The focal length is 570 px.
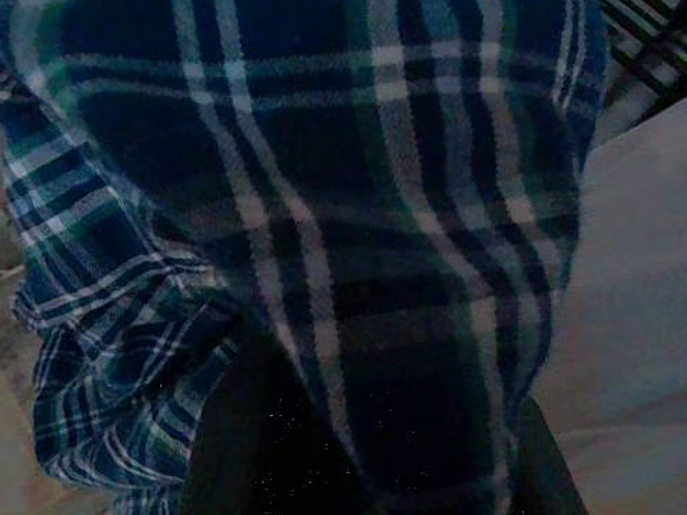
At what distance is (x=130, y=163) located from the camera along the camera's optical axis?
0.063 m

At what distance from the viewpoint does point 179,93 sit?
63mm

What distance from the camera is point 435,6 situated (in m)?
0.063

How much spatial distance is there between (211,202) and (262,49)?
1.8 cm

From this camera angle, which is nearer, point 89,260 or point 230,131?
point 230,131

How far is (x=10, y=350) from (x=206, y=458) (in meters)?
0.812

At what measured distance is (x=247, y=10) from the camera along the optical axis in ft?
0.202

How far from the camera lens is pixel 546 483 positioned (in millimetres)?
65

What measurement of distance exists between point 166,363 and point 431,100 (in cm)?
6.9

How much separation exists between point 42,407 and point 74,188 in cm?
6.3

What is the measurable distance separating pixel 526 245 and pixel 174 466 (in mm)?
76

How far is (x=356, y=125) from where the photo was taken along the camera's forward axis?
0.204 feet

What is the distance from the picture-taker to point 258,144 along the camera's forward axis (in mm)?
62

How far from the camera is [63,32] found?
62 millimetres

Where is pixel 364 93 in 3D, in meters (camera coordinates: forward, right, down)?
(0.062, 0.002, -0.018)

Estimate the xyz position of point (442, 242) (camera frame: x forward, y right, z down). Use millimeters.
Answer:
(63, 11, -2)

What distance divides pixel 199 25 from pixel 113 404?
0.081 m

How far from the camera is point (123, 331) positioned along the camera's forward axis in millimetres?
106

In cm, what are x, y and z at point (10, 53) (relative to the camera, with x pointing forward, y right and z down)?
(6.6, -4.0, -2.5)

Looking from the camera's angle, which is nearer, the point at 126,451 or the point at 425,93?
the point at 425,93
